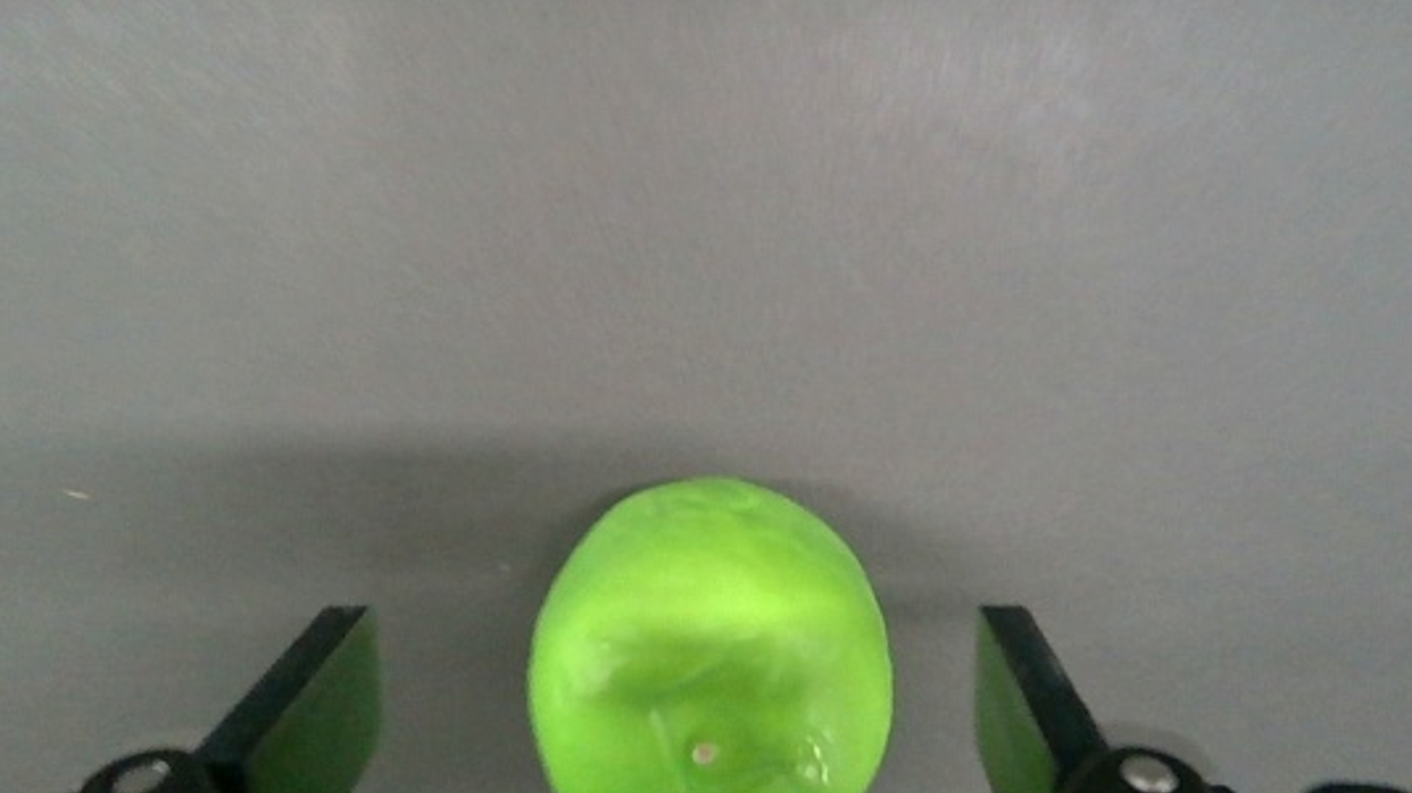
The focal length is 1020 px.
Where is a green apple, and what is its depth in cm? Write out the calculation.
Position in the image: (707, 659)
Edges: (530, 679), (891, 679)
Size in the image = 891 - 530 = 361 px
Physical size ~ 7.0 cm
Depth = focal length * physical size / size in the image = 1020 * 7.0 / 361 = 19.8 cm
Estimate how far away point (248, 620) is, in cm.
25.3
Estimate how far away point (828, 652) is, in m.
0.186
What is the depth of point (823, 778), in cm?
18.4
